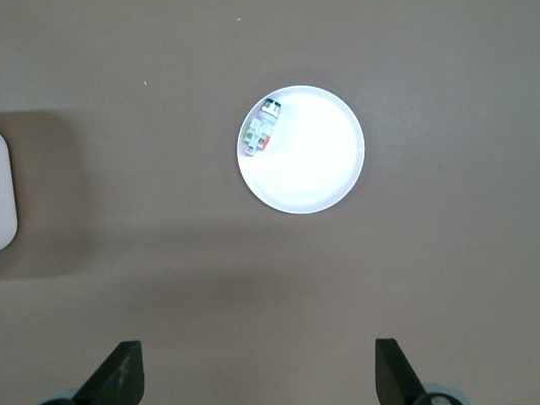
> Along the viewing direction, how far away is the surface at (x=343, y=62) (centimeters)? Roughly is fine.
Roughly 57 cm.
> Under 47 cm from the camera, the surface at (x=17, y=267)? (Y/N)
N
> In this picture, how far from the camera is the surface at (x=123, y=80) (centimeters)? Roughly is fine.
The depth is 60 cm.
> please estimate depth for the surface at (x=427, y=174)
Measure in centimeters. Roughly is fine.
About 58 cm.
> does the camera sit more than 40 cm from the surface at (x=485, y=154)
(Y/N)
Y
